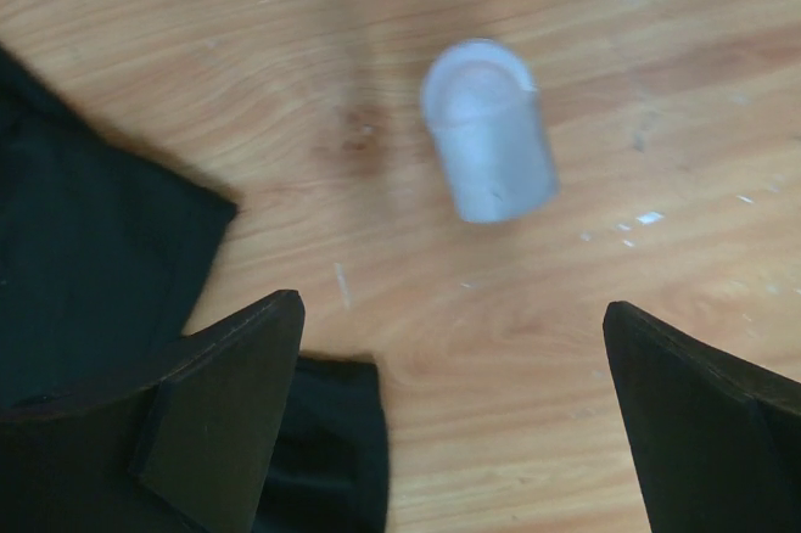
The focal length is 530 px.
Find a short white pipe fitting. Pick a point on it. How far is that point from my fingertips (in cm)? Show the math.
Where the fingertips would meet: pixel (451, 311), depth ~ 14.9 cm
Short white pipe fitting: pixel (487, 132), depth ~ 14.8 cm
Ahead = object depth - fingertip depth = 14.8 - 14.9 = -0.1 cm
Right of the fingertips ~ 1.0 cm
Down from the fingertips ~ -5.1 cm
Total distance = sqrt(ahead**2 + right**2 + down**2) = sqrt((-0.1)**2 + 1.0**2 + (-5.1)**2) = 5.2 cm
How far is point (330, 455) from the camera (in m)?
0.26
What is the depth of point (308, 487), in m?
0.26
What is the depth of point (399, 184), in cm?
21.0
